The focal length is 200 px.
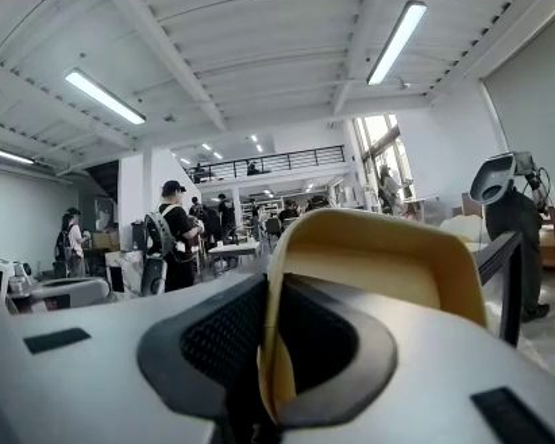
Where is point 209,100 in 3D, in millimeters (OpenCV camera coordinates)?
(-931, -1605, 2340)

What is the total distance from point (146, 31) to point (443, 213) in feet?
16.047

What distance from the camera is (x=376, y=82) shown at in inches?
74.24

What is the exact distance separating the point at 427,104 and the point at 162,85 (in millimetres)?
4360

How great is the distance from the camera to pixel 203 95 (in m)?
2.145

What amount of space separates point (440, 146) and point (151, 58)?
4570 mm

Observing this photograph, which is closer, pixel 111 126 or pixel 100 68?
pixel 100 68

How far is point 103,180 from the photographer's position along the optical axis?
4.063m

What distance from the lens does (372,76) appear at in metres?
1.770

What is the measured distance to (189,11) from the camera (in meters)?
1.043

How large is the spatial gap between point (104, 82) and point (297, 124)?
2890mm

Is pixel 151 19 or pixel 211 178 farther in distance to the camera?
pixel 211 178

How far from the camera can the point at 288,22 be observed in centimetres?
131.3

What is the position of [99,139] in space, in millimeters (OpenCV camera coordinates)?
(-3523, -1422, 2999)

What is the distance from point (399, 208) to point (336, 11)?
3.434 m

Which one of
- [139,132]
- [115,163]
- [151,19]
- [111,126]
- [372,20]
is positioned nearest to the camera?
[151,19]

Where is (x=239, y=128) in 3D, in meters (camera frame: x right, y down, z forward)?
(-0.641, -1.532, 3.107)

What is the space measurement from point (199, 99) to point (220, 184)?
2.553 m

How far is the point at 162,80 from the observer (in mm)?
1891

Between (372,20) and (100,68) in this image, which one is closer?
(372,20)

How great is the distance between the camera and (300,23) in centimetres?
133.2

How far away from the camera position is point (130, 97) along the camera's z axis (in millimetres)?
2053

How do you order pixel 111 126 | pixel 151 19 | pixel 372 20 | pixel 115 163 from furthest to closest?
pixel 115 163, pixel 111 126, pixel 372 20, pixel 151 19
